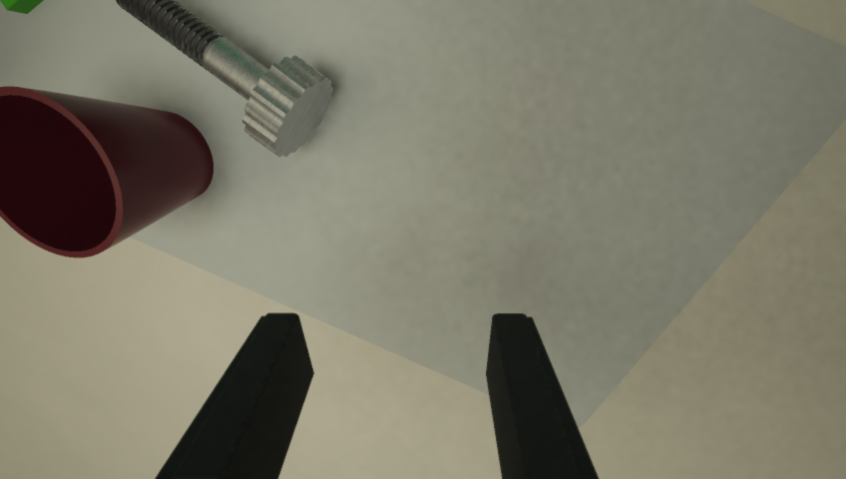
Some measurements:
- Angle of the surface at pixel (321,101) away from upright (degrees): 0
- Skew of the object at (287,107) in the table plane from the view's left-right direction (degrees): 36
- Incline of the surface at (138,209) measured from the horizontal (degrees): 83
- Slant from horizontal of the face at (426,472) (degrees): 0
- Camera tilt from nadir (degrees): 23
